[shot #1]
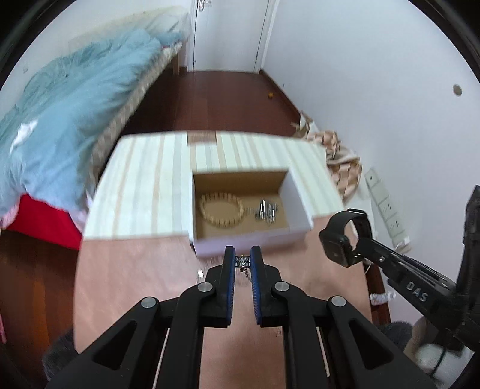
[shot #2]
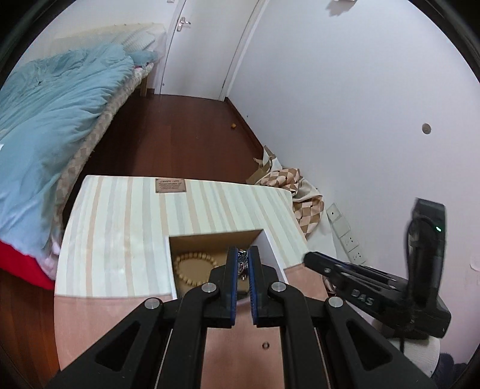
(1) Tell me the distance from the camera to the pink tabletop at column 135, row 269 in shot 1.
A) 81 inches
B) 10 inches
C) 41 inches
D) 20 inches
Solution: B
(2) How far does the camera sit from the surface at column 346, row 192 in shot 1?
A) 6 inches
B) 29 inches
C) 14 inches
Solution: B
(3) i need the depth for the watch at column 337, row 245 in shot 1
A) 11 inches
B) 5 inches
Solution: B
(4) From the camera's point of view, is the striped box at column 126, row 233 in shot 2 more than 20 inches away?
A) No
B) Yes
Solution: A
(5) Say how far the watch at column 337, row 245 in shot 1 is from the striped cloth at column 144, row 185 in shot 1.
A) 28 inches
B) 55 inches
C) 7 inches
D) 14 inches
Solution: D
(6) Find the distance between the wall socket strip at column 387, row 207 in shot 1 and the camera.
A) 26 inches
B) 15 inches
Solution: A
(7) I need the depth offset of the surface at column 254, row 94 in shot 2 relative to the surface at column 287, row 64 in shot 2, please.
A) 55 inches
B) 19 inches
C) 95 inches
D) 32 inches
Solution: B
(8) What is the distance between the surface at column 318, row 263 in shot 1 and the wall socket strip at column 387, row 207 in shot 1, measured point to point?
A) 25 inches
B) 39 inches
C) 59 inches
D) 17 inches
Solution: A
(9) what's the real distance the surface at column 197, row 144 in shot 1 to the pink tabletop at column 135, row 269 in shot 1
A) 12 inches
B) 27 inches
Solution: A
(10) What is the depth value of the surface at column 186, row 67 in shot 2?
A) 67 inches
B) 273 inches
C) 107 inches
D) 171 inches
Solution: A
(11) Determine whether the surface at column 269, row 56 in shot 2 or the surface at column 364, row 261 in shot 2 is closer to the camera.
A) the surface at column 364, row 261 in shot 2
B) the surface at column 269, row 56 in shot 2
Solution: A
